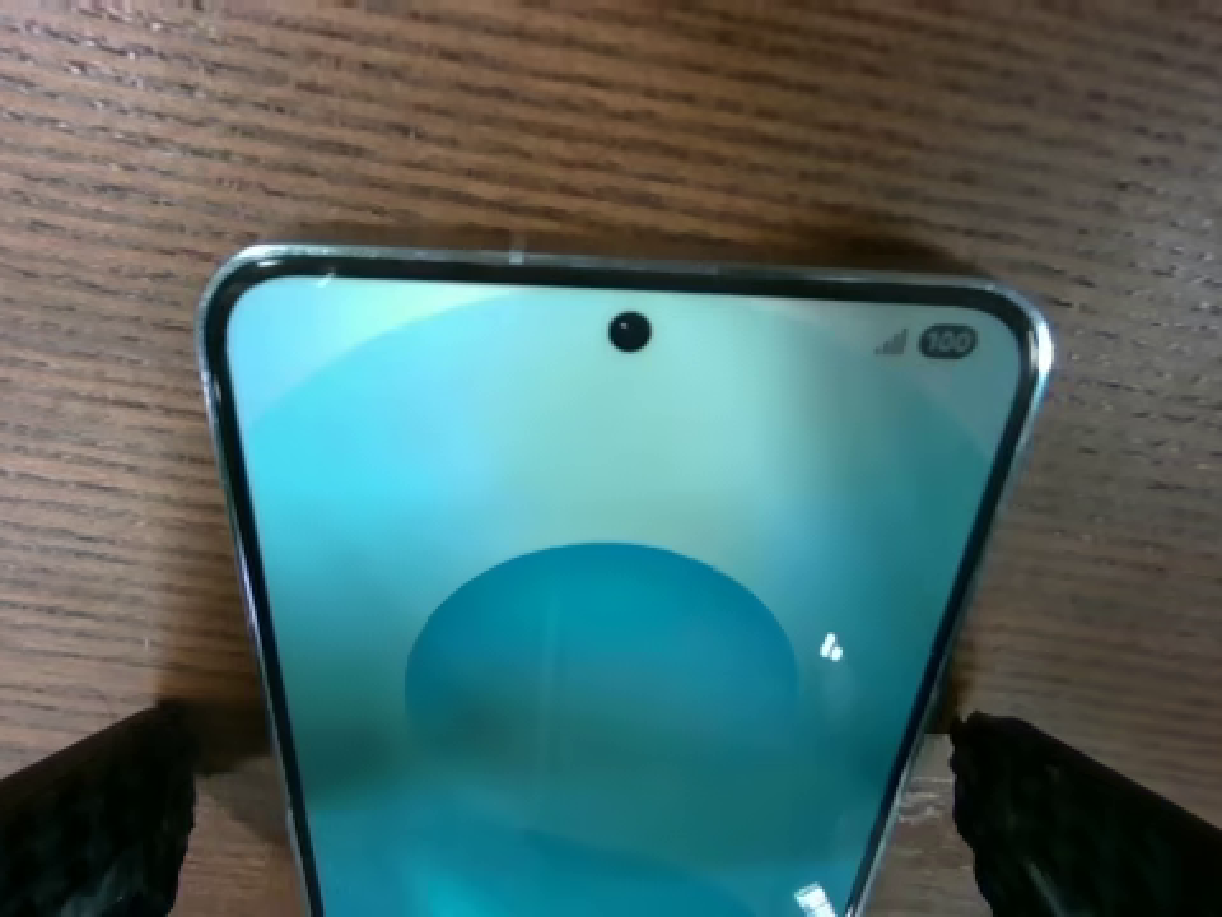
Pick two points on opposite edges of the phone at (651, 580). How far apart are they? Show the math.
True size ≈ 7.2 cm
Endpoints: (243, 580), (971, 580)
Size in pixels = 971 − 243 = 728 px
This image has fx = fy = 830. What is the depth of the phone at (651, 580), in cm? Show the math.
Distance from the camera = focal length × true size ÷ size in pixels = 830 × 7.2 ÷ 728 = 8.2 cm
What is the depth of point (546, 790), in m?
0.094
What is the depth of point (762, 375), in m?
0.071
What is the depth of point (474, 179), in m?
0.070
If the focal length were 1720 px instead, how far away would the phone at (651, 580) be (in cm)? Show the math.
Distance from the camera = focal length × true size ÷ size in pixels = 1720 × 7.2 ÷ 728 = 17.0 cm
